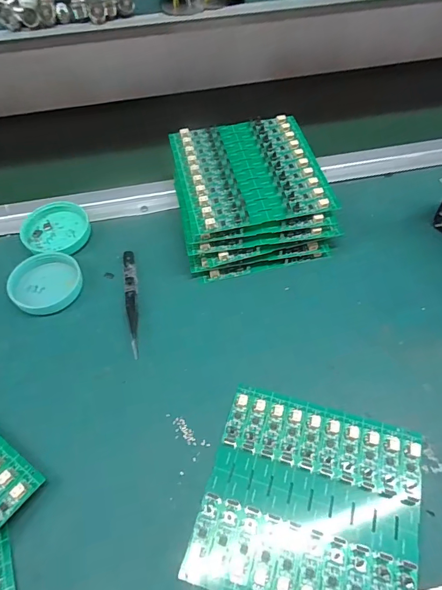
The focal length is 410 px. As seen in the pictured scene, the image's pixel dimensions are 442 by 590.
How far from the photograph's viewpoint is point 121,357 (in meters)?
0.34

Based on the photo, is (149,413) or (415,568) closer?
(415,568)

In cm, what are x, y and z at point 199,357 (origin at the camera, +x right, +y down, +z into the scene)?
(-1.8, 5.3, 34.5)

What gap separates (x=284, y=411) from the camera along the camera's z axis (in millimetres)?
313

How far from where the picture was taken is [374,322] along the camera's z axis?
0.36 meters

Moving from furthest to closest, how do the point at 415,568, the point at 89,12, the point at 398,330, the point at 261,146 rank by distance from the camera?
the point at 89,12, the point at 261,146, the point at 398,330, the point at 415,568

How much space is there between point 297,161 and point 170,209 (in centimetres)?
14.2

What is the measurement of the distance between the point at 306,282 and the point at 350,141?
442 millimetres

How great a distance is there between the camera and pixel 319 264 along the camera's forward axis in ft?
1.30

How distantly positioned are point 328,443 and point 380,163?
1.117 feet

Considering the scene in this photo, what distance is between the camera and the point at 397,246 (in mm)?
405

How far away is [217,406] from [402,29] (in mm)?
612

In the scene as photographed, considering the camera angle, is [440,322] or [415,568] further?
[440,322]

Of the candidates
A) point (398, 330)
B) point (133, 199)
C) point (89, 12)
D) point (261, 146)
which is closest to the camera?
point (398, 330)

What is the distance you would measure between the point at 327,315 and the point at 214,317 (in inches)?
4.05

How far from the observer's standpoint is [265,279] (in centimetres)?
38.8

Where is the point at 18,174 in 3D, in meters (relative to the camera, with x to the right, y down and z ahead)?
(-0.371, -0.220, 0.740)

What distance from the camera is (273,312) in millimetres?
370

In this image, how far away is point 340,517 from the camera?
0.27 metres

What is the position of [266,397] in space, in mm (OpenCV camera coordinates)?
(36, 80, 320)

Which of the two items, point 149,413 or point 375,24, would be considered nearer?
point 149,413

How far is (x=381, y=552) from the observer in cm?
25.6

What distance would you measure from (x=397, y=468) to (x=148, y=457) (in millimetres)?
177
